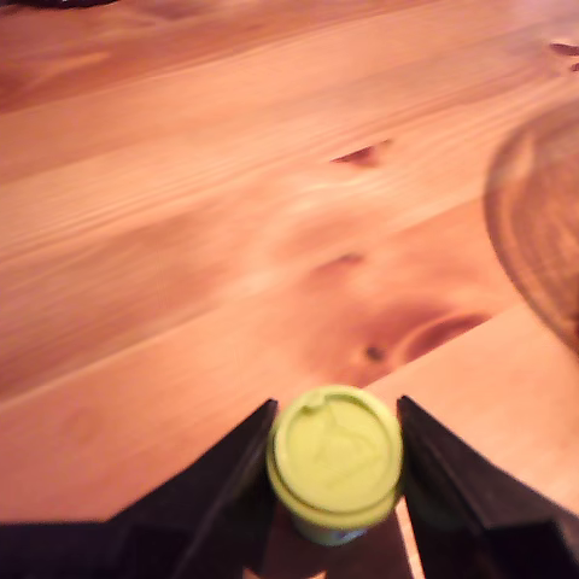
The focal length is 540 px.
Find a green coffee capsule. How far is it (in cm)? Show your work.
Pixel: (334, 460)
Opposite edges: (300, 397), (378, 523)
Size in the image = √((378 - 300)² + (523 - 397)²) = 148 px
True size ≈ 2.9 cm
Depth = focal length × true size / size in the image = 540 × 2.9 / 148 = 10.6 cm
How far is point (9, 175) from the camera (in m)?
0.209
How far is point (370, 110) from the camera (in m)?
0.246
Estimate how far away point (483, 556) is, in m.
0.078
